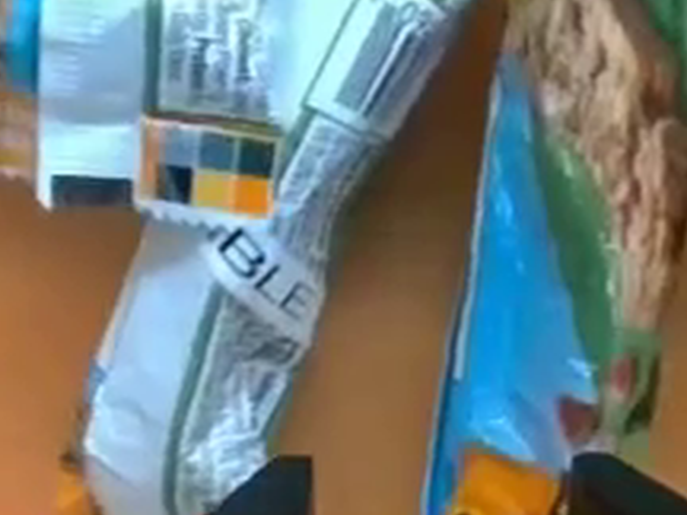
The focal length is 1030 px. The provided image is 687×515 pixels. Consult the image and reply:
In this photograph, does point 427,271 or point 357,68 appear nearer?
point 357,68

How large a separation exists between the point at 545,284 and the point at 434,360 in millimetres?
33

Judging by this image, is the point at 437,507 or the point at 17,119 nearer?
the point at 17,119

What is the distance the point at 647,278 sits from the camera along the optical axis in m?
0.143

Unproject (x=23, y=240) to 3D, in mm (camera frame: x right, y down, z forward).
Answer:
(-54, -3, 173)

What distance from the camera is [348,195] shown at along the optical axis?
5.78 inches

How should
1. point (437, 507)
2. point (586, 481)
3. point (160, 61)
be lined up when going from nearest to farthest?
point (586, 481), point (160, 61), point (437, 507)

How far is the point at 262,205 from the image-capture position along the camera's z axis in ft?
0.453

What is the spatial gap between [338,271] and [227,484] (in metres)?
0.040

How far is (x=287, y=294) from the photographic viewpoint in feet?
0.472

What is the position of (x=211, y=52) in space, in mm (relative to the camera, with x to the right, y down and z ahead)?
(-17, -26, 132)

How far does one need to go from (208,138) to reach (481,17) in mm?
52

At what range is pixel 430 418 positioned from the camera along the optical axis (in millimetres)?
170

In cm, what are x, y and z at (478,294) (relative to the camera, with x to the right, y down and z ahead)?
(1.9, 0.5, 14.7)

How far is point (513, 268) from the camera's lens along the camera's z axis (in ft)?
0.471

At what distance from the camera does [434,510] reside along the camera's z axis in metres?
0.155

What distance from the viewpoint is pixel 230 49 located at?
13.2 cm

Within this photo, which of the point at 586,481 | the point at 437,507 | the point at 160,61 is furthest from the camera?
the point at 437,507

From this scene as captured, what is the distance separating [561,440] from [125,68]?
78 mm

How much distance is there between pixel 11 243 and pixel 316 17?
0.231ft

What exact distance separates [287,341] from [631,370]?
0.049 m

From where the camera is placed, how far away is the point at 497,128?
0.469ft
